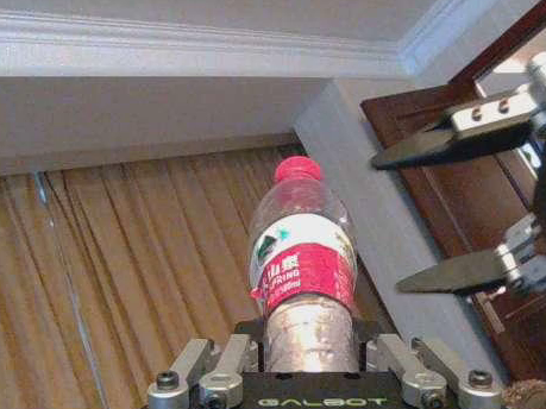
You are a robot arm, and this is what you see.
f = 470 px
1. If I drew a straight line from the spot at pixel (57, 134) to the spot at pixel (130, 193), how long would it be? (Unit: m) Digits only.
0.59
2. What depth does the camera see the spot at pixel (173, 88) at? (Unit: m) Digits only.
2.05
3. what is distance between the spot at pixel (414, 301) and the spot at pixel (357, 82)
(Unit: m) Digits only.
1.23
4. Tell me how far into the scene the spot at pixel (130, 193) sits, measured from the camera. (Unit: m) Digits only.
2.55
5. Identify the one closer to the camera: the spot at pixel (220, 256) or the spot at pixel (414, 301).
spot at pixel (414, 301)
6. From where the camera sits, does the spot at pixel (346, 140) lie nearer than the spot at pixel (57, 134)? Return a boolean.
False
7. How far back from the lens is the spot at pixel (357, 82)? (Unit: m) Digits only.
2.62
